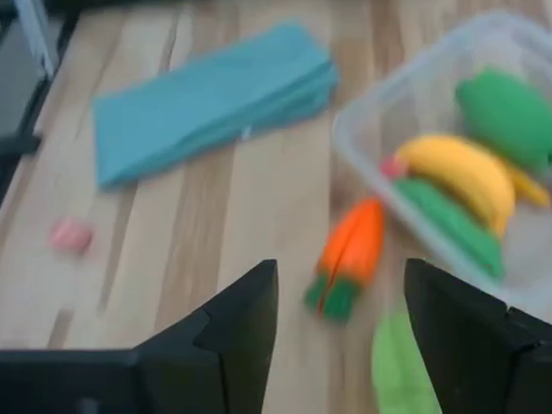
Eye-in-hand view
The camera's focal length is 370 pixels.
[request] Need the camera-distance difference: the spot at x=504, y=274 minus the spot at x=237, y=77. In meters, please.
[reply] -0.120
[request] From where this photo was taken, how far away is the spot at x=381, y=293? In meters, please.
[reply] 0.263
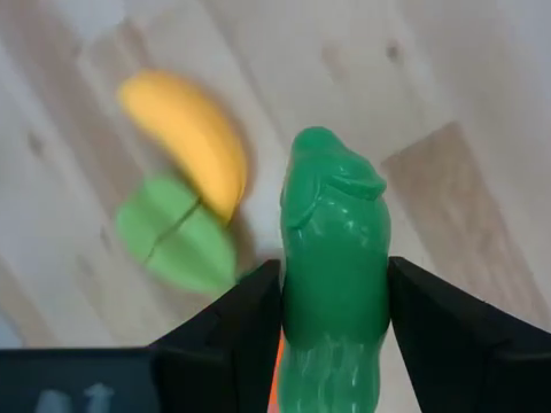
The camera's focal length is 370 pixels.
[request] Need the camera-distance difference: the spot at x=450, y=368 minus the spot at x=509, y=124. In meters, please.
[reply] -0.124
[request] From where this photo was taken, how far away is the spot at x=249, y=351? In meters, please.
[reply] 0.066
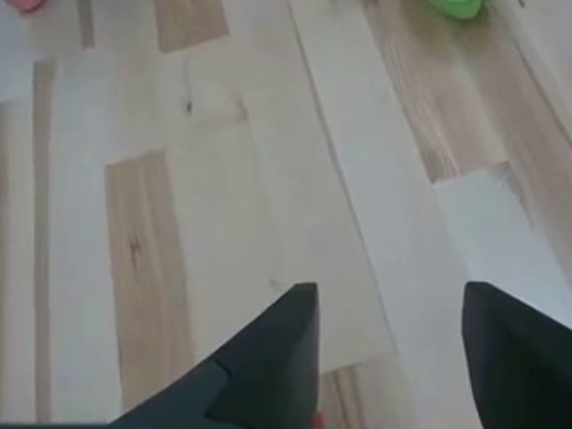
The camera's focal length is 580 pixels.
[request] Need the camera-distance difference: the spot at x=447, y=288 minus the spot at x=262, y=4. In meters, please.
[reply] -0.110
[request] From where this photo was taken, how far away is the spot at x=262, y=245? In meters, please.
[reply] 0.311
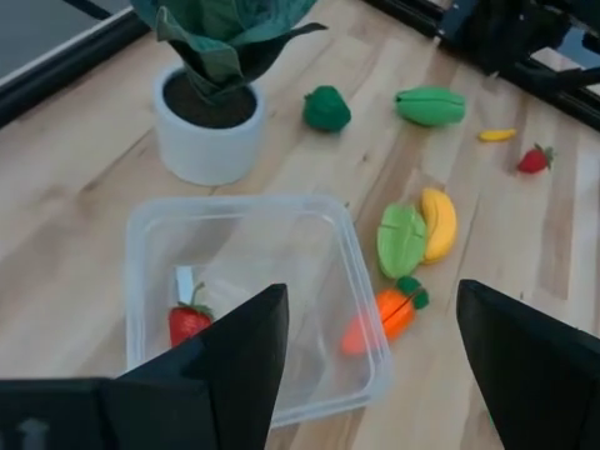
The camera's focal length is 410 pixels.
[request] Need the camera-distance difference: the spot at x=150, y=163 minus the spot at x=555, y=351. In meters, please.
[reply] 0.343
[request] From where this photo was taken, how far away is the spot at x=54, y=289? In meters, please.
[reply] 0.325
